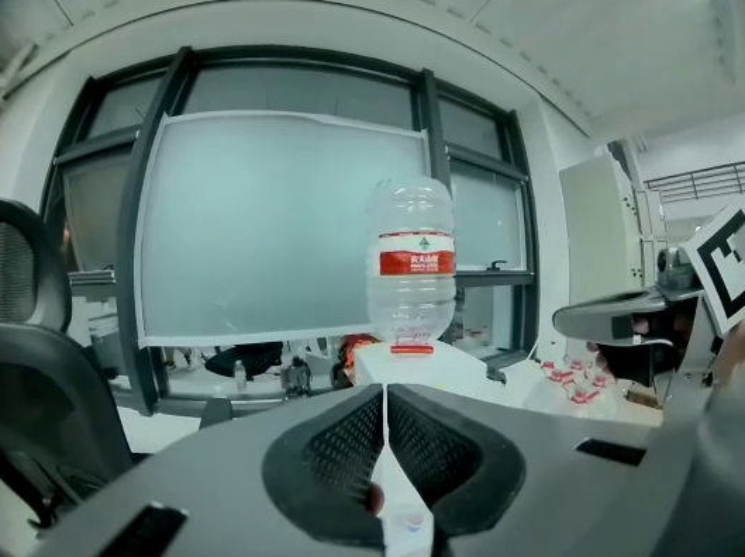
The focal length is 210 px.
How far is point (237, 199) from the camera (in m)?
0.86
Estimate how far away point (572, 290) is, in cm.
116.1
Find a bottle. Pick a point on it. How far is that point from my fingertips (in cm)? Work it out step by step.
Where the fingertips would meet: at (392, 378), depth ≈ 11.0 cm
Bottle: at (411, 289), depth ≈ 47.1 cm
Forward = object depth − fingertip depth = 47.1 − 11.0 = 36.1 cm
Right of the fingertips ≈ 6.7 cm
Down from the fingertips ≈ -3.6 cm
Total distance = √(forward² + right² + down²) = √(36.1² + 6.7² + (-3.6)²) = 36.9 cm
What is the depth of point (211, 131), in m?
0.79
